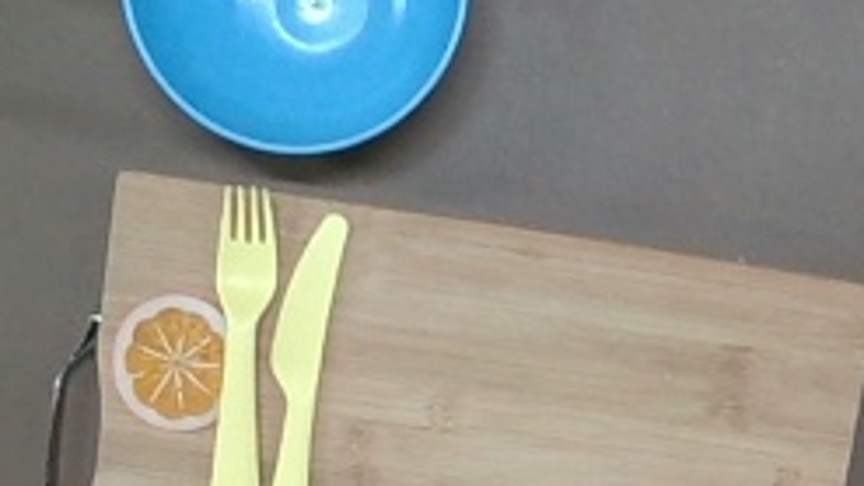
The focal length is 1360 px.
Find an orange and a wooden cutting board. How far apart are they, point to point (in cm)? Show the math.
Orange: pixel (169, 351), depth ≈ 57.9 cm
Wooden cutting board: pixel (582, 456), depth ≈ 59.2 cm
Offset in the image plane ≈ 18.2 cm
Depth offset = 59.2 - 57.9 = 1.3 cm
Total distance = √(offset in the image plane² + depth offset²) = √(18.2² + 1.3²) = 18.2 cm
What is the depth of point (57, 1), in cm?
57.2
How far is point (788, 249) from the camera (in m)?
0.596
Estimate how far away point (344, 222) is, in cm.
57.5
